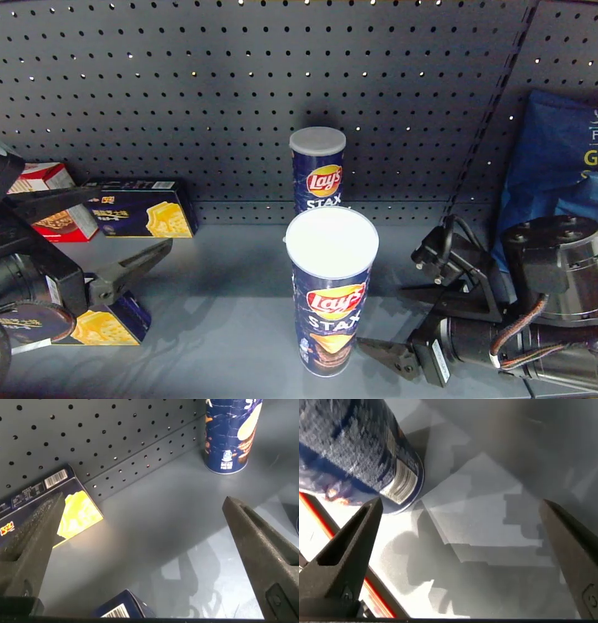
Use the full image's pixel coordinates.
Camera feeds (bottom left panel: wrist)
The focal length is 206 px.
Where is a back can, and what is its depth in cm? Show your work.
Location: (230, 436)
Opposite edges: (205, 434), (253, 437)
Size in pixels = sqrt((253 - 205)**2 + (437 - 434)**2) = 48 px
Physical size ~ 6.5 cm
Distance = focal length * physical size / size in pixels = 206 * 6.5 / 48 = 27.9 cm
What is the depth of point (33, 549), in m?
0.083
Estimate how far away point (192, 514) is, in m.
0.309
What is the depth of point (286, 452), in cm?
33.0
